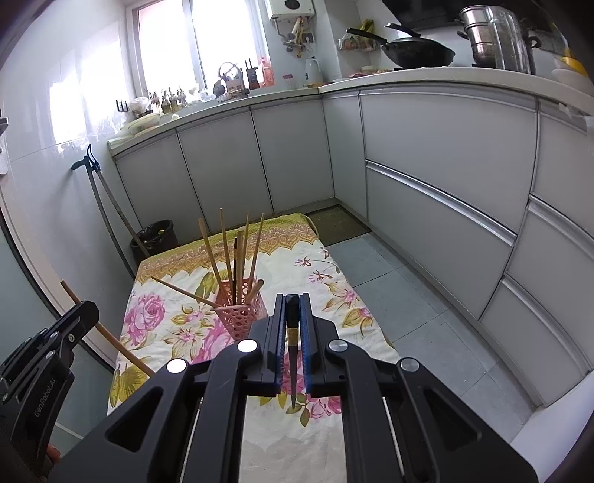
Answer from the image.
Of the spot at [209, 93] and the spot at [446, 169], the more remote from the camera is the spot at [209, 93].
The camera sees the spot at [191, 231] at a depth of 127 centimetres.
The depth of the spot at [332, 171] is 134 centimetres.
